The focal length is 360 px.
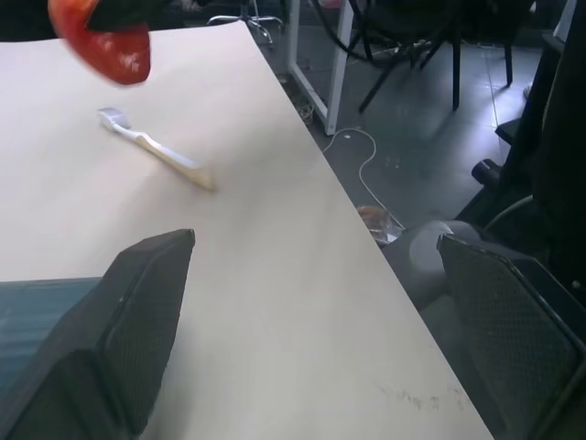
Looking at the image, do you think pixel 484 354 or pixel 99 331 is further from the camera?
pixel 484 354

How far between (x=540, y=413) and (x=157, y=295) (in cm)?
7.4

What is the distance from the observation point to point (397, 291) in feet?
0.909

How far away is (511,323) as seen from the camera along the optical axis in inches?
2.77

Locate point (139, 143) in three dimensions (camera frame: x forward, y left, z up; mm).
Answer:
(397, 170, 86)

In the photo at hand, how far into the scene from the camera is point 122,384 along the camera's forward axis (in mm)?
60

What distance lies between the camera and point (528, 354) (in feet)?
0.214

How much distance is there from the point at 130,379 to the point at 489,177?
0.825 meters

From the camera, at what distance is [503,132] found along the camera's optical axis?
693mm

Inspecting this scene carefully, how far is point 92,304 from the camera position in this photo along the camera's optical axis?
0.062 m

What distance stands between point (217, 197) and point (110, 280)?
283mm

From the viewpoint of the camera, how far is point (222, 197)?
346mm

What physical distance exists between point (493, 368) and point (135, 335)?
0.071m

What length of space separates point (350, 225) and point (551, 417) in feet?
0.887

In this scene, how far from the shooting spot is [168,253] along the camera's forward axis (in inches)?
3.20

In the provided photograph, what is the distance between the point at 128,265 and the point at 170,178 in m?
0.309

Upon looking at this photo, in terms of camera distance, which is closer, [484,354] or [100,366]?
[100,366]

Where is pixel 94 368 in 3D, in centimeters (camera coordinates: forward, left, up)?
(5.6, 3.1, -2.3)

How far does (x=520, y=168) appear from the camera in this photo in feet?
2.199

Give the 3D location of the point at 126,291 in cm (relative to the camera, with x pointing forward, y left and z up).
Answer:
(6.4, 3.0, -1.3)
